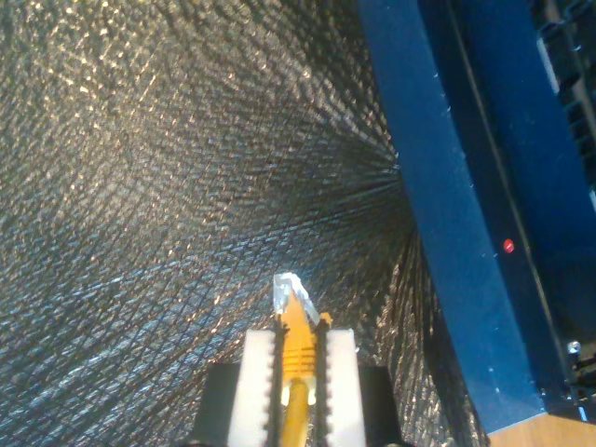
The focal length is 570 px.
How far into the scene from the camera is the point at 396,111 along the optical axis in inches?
19.73

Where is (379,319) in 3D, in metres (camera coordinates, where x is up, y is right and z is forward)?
(-0.073, 0.056, 0.424)

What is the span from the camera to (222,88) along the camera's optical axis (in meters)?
0.425

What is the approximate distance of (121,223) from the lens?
39.1 cm

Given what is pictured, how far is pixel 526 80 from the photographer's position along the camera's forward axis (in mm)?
420

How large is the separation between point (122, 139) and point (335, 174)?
0.520 feet

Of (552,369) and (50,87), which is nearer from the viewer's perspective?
(50,87)

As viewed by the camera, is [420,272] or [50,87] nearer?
[50,87]

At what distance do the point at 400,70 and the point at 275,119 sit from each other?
144 millimetres

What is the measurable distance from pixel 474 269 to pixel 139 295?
0.929 feet

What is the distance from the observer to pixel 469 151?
506 mm

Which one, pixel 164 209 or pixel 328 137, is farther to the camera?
pixel 328 137

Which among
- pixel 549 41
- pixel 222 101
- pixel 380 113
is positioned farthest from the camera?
pixel 380 113

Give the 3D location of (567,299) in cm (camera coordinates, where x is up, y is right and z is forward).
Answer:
(-6.3, 21.2, 46.1)

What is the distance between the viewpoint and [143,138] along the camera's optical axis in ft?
1.327

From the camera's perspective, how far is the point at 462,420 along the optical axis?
418 mm

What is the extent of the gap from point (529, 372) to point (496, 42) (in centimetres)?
27.5

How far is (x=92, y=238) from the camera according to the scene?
385 millimetres

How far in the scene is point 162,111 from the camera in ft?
1.347

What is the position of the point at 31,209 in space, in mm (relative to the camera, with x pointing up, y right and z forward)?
(8, -181, 378)

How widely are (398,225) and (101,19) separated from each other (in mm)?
266

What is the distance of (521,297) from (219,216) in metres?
0.266

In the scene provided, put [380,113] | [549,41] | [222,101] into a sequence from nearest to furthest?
[549,41] < [222,101] < [380,113]
